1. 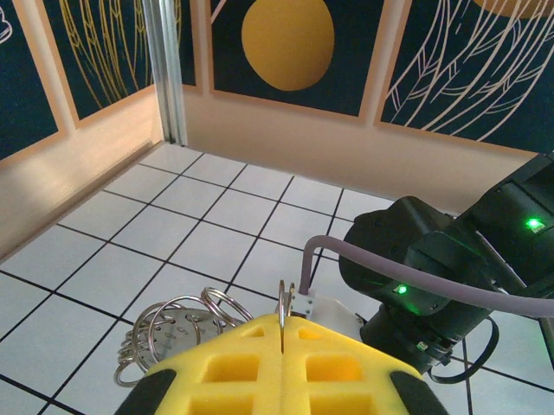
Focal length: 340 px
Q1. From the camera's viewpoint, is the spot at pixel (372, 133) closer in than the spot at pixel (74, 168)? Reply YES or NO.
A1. NO

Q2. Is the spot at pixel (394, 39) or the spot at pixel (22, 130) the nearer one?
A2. The spot at pixel (22, 130)

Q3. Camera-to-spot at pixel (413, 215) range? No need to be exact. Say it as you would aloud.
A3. Twenty-one centimetres

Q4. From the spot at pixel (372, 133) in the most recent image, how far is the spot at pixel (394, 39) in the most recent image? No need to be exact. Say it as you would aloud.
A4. Seventeen centimetres

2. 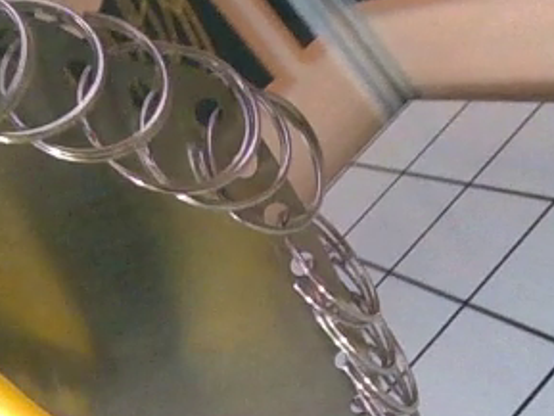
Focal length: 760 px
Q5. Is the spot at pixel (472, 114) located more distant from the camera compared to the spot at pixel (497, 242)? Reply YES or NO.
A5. YES

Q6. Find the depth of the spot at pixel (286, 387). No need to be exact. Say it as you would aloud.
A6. Eleven centimetres

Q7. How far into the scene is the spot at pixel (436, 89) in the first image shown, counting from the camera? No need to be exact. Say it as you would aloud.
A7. Fifty-nine centimetres

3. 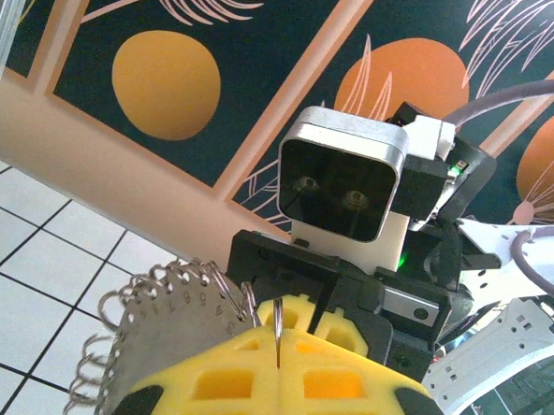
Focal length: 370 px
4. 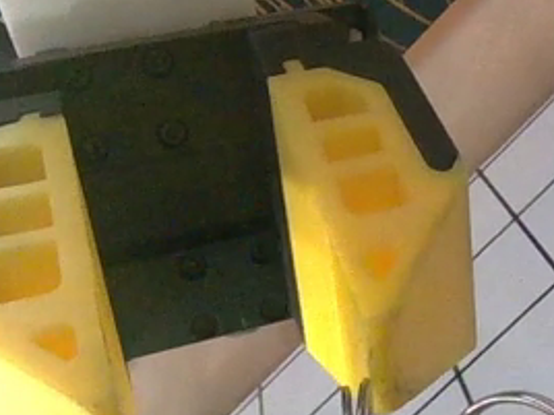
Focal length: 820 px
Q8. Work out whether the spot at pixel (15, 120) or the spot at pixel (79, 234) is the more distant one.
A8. The spot at pixel (15, 120)

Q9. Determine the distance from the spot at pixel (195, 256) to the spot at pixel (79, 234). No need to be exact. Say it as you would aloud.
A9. Six centimetres

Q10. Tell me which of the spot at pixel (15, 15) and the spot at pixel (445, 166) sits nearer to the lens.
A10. The spot at pixel (445, 166)

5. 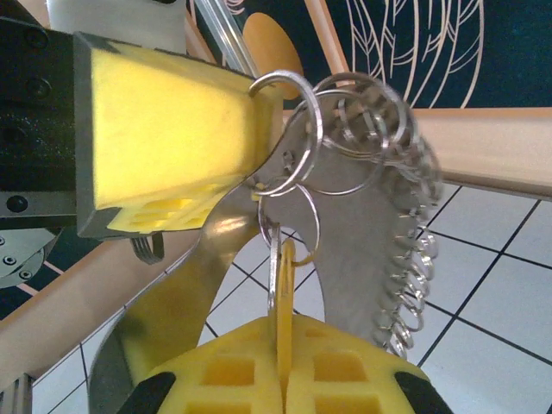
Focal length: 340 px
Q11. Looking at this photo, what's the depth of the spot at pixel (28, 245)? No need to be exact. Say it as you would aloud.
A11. Eighteen centimetres

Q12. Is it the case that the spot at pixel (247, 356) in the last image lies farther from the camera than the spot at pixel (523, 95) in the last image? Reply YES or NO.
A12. NO

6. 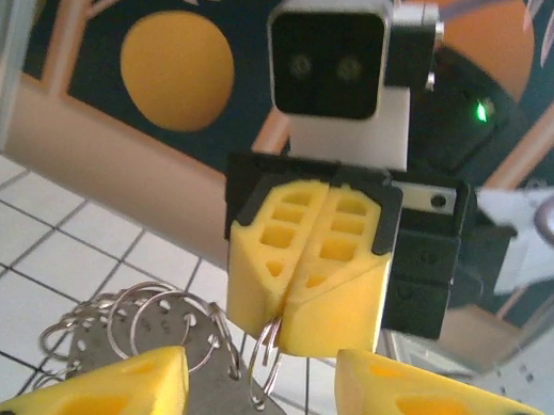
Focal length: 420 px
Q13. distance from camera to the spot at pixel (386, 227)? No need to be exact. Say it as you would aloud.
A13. Fourteen centimetres

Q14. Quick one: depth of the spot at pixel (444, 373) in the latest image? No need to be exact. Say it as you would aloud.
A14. Seventy-five centimetres

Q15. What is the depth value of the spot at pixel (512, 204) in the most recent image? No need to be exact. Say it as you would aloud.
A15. Thirty-one centimetres

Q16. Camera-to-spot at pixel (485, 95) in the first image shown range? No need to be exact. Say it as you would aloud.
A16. Fifty-seven centimetres

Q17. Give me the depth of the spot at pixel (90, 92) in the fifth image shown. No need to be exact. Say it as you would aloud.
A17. Seven centimetres

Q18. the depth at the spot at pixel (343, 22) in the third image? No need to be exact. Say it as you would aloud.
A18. Fifty-seven centimetres

